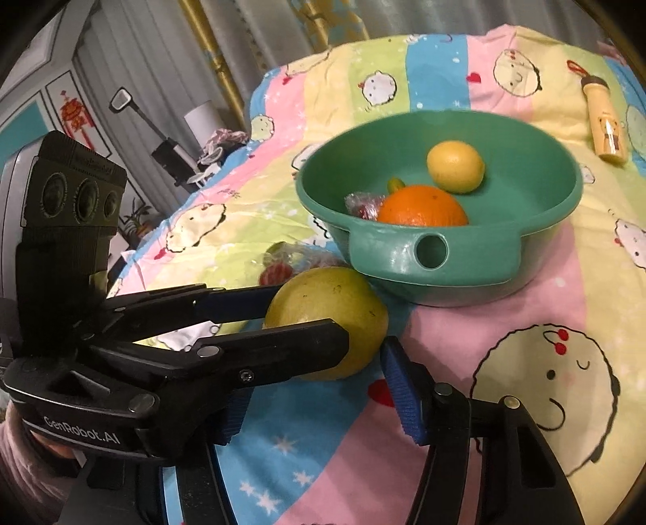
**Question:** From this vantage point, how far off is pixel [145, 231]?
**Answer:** Its depth is about 1919 mm.

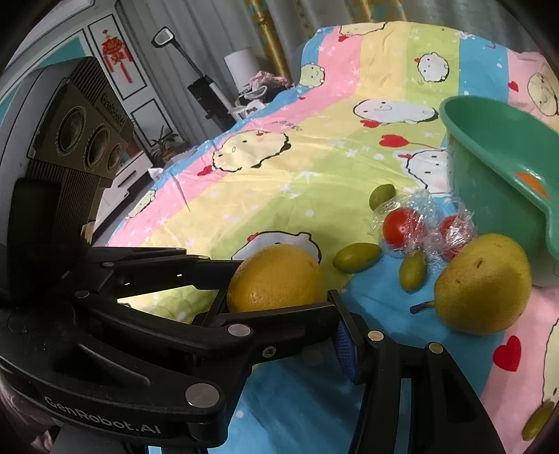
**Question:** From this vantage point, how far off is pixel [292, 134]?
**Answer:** Its depth is about 330 mm.

